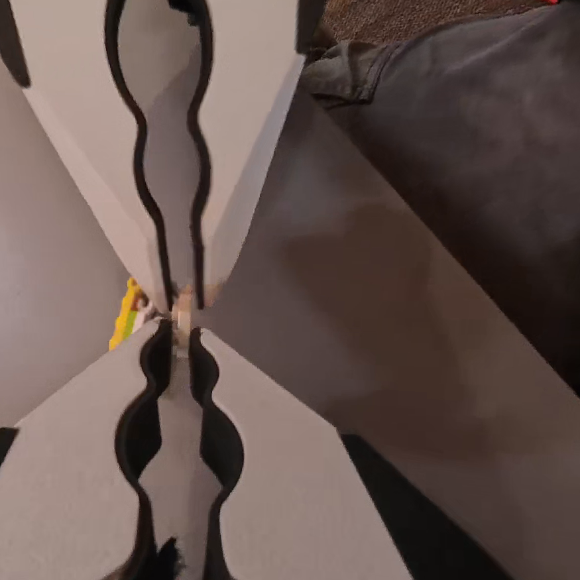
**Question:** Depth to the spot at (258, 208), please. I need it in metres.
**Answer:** 0.206 m

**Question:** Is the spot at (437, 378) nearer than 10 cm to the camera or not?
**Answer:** No

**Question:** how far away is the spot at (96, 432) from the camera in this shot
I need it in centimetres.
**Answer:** 8.7 cm

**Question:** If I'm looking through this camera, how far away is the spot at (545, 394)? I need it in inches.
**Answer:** 6.6 in

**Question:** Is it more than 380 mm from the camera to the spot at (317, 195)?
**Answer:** No

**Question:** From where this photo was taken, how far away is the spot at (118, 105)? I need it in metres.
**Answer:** 0.125 m

